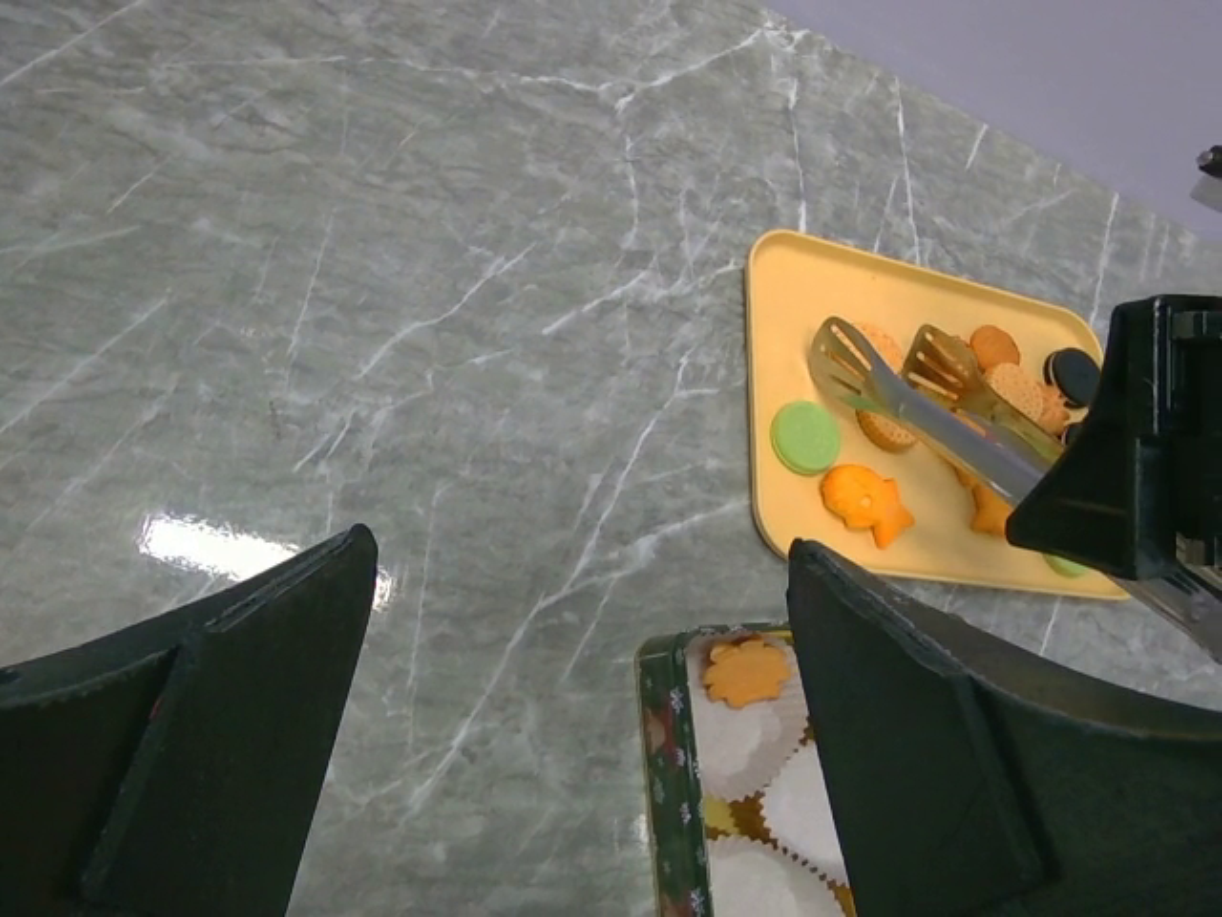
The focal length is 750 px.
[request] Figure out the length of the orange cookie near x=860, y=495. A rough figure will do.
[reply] 6 cm.
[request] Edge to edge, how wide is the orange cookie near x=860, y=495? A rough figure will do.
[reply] 4 cm.
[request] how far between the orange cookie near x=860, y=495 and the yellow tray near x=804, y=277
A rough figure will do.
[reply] 15 cm.
